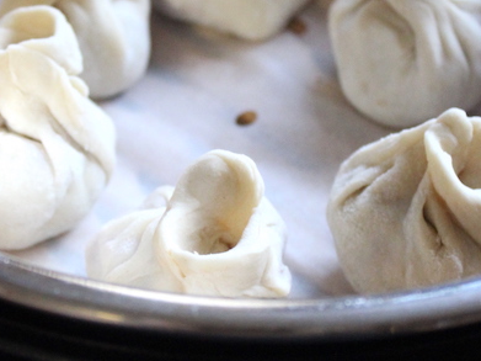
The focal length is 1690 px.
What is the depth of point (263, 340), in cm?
30.4
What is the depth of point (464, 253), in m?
0.404
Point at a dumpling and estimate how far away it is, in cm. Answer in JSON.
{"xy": [17, 134], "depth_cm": 44.0}
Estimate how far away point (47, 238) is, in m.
0.441
